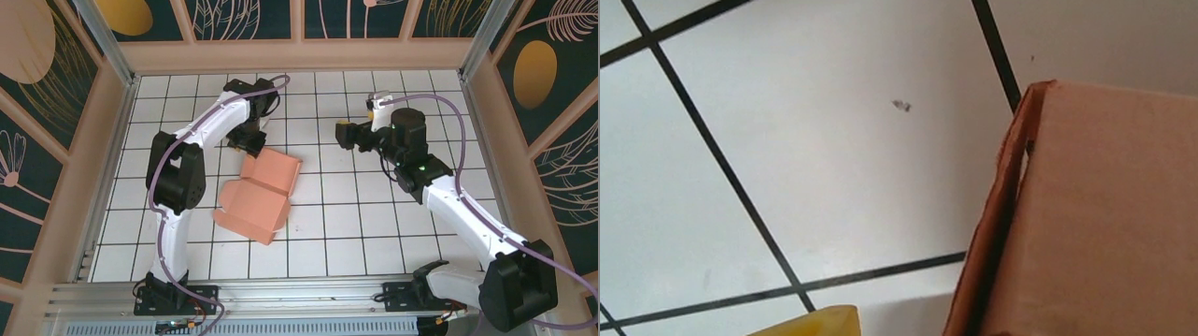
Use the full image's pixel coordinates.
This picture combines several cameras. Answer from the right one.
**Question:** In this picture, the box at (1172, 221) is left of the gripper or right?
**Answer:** right

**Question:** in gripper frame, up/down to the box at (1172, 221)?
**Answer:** 3.3 cm up

